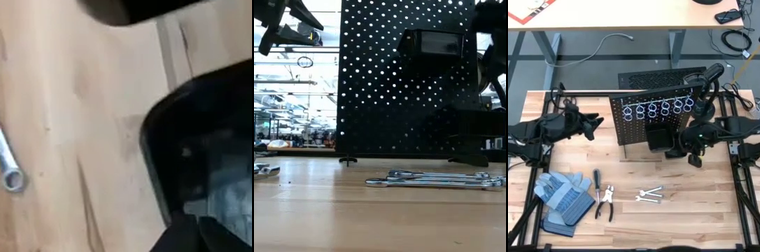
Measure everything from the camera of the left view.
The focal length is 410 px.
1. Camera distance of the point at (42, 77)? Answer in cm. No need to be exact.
Around 31 cm
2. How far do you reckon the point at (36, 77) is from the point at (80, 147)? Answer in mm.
Around 66 mm
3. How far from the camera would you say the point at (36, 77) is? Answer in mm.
Around 309 mm
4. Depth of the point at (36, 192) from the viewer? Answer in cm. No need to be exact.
Around 28 cm
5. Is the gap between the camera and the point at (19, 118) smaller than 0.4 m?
Yes
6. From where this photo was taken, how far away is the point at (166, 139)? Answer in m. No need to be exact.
Around 0.18 m
